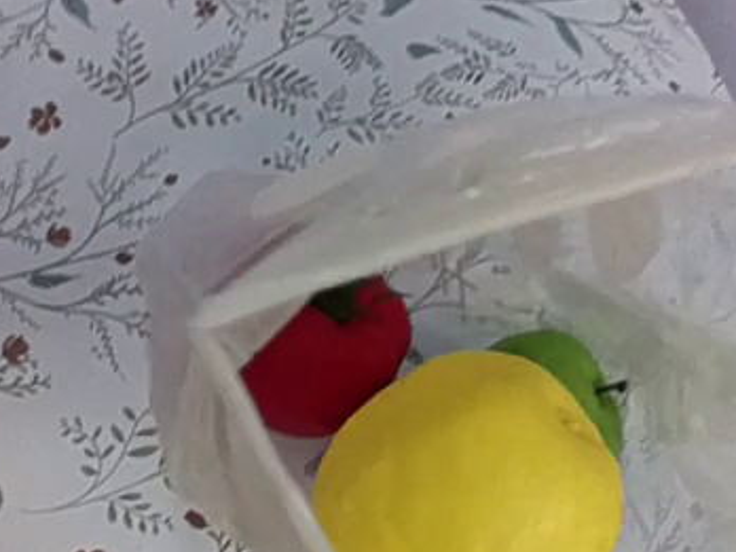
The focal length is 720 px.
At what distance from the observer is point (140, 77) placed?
337 millimetres

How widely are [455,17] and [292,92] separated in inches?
5.12

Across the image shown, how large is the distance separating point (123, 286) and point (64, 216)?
0.139 feet

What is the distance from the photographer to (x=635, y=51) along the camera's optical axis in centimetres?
49.2

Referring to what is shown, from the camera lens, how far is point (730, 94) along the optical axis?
1.866 ft

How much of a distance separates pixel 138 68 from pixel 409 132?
0.479ft

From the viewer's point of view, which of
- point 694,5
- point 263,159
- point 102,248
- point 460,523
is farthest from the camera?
point 694,5

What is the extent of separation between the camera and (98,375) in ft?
0.928

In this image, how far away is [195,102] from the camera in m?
0.343

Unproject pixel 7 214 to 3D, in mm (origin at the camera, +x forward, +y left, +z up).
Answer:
(291, 159, 29)

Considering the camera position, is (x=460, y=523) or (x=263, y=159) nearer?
(x=460, y=523)

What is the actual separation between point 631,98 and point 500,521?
39.6 cm

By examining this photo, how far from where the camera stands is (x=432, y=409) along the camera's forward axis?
16.5 cm

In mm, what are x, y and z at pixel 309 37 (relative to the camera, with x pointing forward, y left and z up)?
(383, 33, 132)

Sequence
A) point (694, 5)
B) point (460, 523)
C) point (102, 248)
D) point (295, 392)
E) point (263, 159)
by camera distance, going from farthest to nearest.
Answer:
point (694, 5)
point (263, 159)
point (102, 248)
point (295, 392)
point (460, 523)

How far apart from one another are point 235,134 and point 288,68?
52mm

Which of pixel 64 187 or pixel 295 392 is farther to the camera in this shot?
pixel 64 187

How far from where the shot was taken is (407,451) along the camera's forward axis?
0.160 m

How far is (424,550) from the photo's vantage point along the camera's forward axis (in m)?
0.152

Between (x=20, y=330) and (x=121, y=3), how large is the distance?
7.05 inches

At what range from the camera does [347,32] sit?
0.394 metres

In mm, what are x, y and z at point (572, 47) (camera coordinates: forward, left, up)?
(463, -137, 158)

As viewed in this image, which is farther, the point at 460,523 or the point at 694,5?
the point at 694,5
